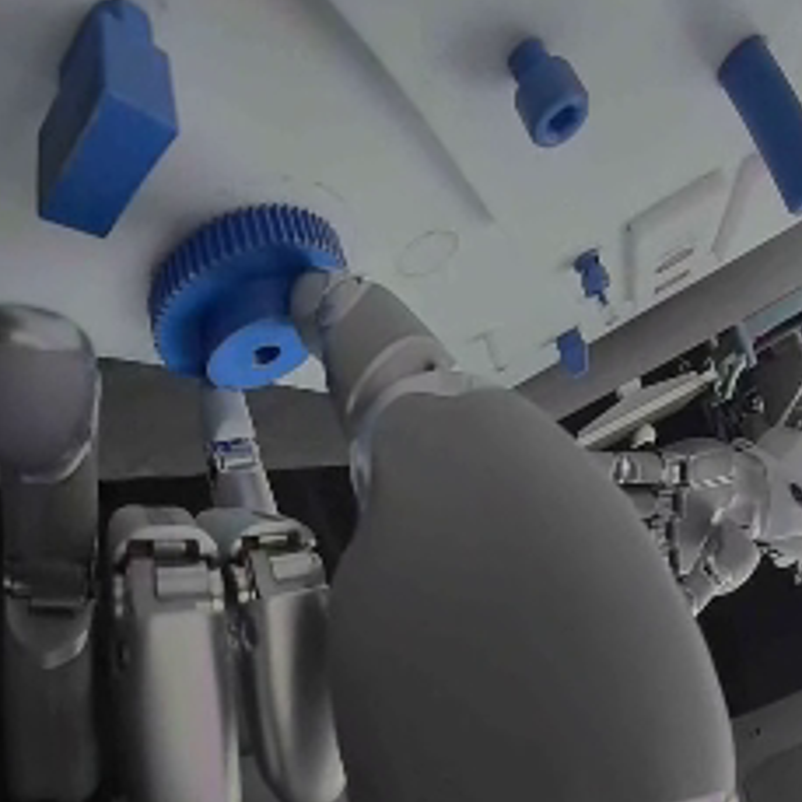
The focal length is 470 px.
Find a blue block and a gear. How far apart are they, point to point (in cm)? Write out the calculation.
Blue block: pixel (103, 113), depth ≈ 4.7 cm
Gear: pixel (243, 299), depth ≈ 11.3 cm
Offset across the image ≈ 0.4 cm
Depth offset = 11.3 - 4.7 = 6.6 cm
Straight-line distance = √(offset across the image² + depth offset²) = √(0.4² + 6.6²) = 6.6 cm
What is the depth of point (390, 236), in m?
0.139
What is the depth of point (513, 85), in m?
0.083
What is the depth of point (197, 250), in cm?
10.5
